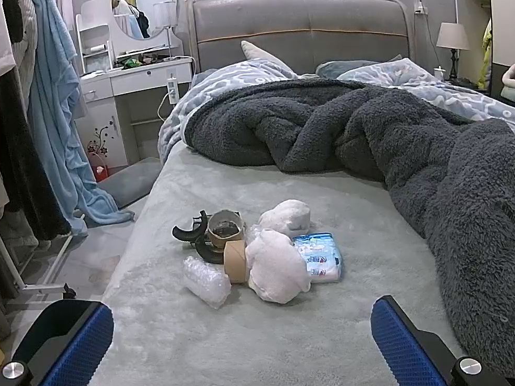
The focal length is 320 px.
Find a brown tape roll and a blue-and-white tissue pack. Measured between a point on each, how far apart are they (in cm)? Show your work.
Brown tape roll: pixel (235, 261), depth ~ 33.0 cm
Blue-and-white tissue pack: pixel (318, 257), depth ~ 34.6 cm
Offset in the image plane ~ 9.2 cm
Depth offset = 34.6 - 33.0 = 1.6 cm
Distance = sqrt(offset in the image plane**2 + depth offset**2) = sqrt(9.2**2 + 1.6**2) = 9.3 cm
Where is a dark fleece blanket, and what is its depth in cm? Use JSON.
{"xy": [425, 148], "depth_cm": 41.1}
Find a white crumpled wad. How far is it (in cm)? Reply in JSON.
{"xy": [276, 266], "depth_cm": 30.5}
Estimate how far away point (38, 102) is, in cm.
104.5
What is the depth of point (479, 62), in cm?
190.8
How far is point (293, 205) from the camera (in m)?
0.406
